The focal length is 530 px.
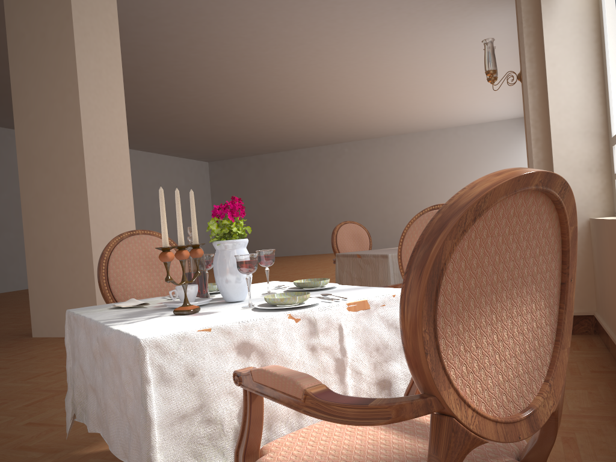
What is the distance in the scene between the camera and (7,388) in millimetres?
3472

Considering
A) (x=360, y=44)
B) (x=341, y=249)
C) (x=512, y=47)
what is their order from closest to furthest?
(x=341, y=249) < (x=360, y=44) < (x=512, y=47)

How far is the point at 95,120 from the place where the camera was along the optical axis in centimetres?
537

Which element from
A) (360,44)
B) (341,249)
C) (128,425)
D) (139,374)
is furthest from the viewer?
(360,44)

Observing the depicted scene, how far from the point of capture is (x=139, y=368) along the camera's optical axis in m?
1.08

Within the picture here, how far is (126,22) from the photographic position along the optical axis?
7.50 metres

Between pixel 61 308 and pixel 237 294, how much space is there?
4542mm

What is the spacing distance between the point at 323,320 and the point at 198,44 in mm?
8194

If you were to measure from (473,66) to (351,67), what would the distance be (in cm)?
266

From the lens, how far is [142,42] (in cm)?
828

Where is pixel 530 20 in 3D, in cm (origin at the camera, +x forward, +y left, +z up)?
(390, -162, 158)

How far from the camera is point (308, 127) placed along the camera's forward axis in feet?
52.9

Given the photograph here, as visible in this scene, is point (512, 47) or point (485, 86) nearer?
point (512, 47)

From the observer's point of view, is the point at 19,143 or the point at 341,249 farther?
the point at 19,143

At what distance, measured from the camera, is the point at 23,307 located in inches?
344

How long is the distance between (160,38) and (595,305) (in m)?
7.11

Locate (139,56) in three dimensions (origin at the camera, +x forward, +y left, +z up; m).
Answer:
(8.90, 2.82, 3.01)

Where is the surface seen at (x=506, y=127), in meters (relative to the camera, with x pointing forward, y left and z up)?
(17.40, -6.47, 3.58)

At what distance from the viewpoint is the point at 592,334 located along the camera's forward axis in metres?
3.67

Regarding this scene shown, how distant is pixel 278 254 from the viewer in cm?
2061

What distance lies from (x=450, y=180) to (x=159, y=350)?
17.9 metres

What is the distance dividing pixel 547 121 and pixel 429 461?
3.66 m

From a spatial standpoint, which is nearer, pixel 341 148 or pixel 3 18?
pixel 3 18
